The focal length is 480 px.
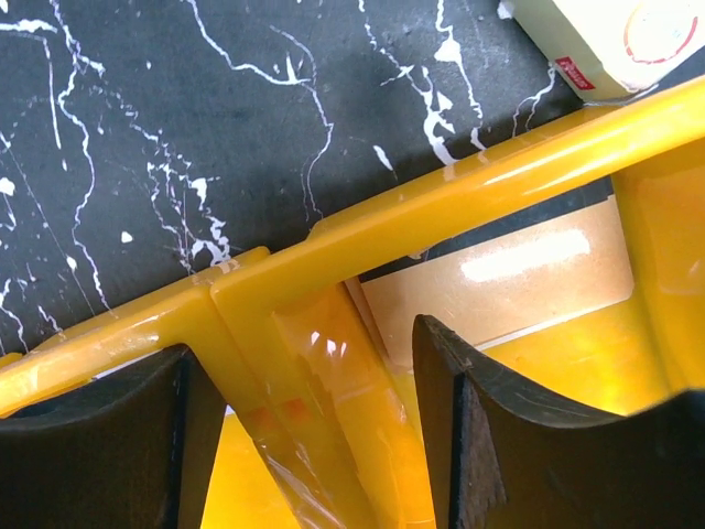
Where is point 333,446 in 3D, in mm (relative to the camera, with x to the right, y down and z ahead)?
(-5, 50, 130)

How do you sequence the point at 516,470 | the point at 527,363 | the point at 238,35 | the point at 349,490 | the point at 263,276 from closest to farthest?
the point at 516,470 → the point at 263,276 → the point at 349,490 → the point at 238,35 → the point at 527,363

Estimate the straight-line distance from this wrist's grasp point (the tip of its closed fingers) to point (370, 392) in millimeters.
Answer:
34

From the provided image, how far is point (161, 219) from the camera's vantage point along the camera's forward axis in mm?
180

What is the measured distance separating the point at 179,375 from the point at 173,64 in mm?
113

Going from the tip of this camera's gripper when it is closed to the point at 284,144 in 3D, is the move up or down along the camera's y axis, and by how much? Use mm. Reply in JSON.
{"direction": "up", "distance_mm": 61}

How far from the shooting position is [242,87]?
0.162 m

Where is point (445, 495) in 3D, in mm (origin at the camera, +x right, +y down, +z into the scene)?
(20, 50, 102)

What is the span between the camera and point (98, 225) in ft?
0.597

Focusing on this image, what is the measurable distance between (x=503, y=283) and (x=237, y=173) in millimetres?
104

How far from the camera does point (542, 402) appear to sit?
7.7cm

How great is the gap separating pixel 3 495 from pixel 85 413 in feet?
0.064

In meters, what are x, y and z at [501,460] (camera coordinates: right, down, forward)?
(0.021, 0.027, 0.066)

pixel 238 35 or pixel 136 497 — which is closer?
pixel 136 497

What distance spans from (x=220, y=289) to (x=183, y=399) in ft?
0.088

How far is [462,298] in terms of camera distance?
176 mm

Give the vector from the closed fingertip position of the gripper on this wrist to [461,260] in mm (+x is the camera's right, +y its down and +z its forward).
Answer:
(48, -21, 23)

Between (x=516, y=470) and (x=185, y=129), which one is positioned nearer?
(x=516, y=470)

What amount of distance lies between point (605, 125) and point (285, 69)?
0.339 ft

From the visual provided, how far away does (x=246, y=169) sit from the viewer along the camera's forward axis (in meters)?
0.171

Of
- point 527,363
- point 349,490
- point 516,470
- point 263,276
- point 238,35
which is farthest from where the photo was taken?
point 527,363

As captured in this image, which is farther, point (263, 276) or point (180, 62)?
point (180, 62)

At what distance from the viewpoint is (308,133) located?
16.6cm

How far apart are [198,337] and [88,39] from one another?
0.386 feet

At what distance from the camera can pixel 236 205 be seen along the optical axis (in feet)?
0.578

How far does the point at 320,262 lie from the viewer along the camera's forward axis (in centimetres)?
11.2

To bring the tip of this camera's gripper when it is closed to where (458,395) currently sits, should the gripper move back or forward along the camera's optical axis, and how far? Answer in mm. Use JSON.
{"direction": "back", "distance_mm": 59}
